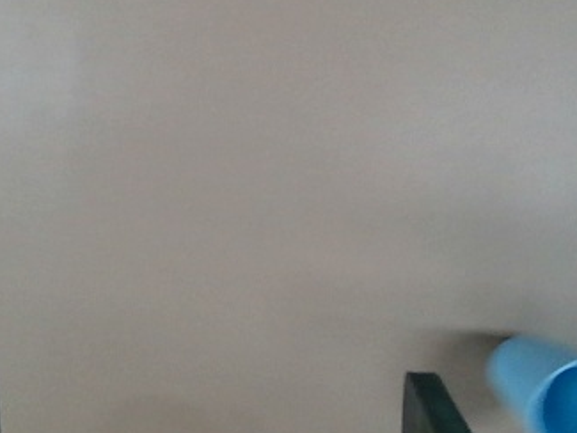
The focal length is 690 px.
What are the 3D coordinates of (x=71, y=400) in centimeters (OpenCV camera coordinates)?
(-18.2, 15.3, 58.2)

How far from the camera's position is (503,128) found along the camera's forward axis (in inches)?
23.50

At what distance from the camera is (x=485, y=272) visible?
61.0cm

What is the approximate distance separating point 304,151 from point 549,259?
0.766 ft

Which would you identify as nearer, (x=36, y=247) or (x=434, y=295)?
(x=36, y=247)

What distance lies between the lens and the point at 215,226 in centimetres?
57.9

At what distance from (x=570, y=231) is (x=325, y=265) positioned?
0.216 meters

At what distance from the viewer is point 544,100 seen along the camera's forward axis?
0.598 meters

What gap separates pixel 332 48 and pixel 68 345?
0.333 meters

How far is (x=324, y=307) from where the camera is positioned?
0.598m

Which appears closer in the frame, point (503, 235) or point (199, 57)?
point (199, 57)

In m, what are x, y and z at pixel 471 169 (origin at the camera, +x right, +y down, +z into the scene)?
(0.155, -0.041, 0.598)

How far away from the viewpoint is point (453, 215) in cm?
60.1

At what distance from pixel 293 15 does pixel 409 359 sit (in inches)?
12.19

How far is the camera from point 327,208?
588 millimetres

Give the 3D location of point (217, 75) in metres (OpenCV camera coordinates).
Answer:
(-0.060, -0.118, 0.564)

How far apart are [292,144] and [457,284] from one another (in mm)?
187

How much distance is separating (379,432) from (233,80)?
0.326 m

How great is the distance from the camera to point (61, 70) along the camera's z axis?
0.549 meters

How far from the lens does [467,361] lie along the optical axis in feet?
2.027

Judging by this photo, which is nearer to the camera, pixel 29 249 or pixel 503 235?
pixel 29 249
